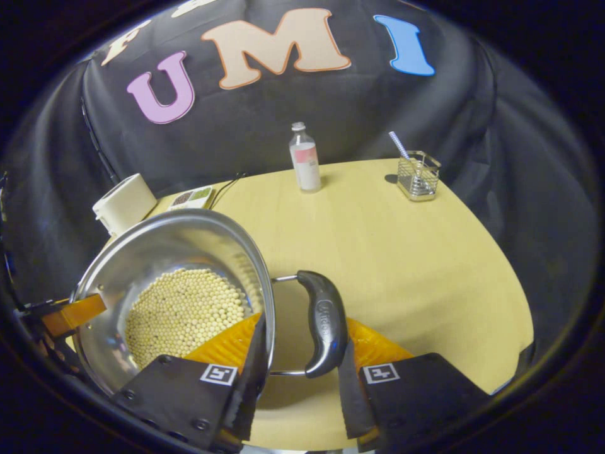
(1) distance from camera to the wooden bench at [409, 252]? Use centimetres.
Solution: 31.5 centimetres
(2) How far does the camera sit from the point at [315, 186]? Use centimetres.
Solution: 50.5 centimetres
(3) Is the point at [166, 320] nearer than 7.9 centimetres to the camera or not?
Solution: no
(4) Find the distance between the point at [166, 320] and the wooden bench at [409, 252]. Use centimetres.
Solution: 38.0 centimetres
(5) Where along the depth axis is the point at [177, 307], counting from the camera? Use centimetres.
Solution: 18.9 centimetres
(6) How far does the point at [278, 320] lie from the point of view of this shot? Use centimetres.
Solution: 25.9 centimetres
